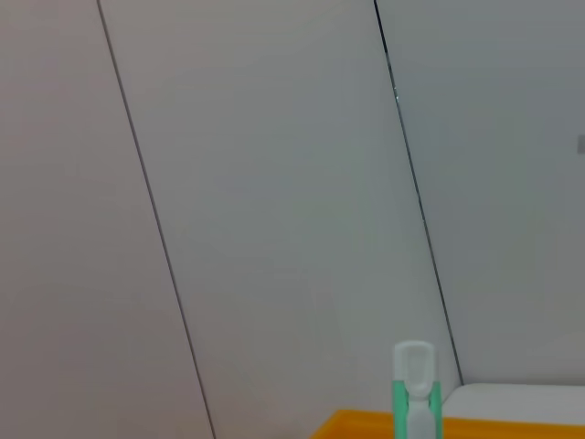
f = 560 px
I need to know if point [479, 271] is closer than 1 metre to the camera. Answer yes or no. yes
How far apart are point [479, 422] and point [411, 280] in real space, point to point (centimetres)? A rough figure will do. 30 centimetres
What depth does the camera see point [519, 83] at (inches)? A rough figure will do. 24 inches
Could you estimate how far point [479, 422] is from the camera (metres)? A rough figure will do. 0.36 metres
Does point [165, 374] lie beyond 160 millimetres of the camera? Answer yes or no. yes
